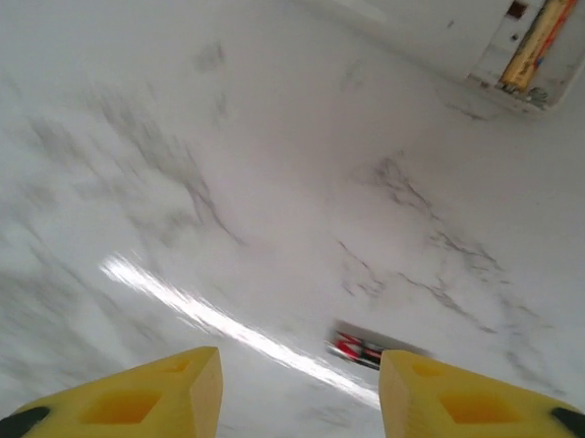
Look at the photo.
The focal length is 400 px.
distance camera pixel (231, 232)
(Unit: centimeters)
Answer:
17.4 cm
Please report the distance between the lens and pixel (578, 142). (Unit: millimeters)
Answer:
150 mm
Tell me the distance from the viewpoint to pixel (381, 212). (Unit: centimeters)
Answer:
16.4 cm
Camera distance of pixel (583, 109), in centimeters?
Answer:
14.8 cm
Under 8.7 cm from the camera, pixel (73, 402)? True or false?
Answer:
True
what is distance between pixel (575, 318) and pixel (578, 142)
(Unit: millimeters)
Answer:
71 mm
